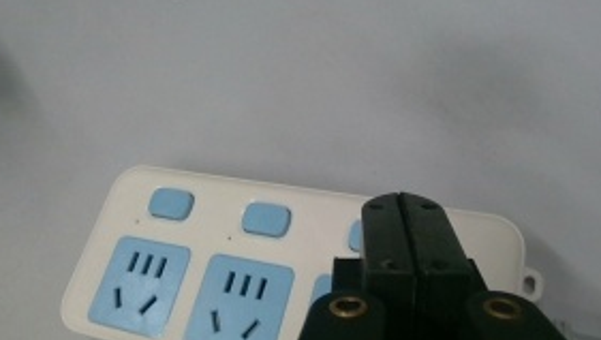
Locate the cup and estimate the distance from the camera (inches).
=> Not in the image.
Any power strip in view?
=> Yes.
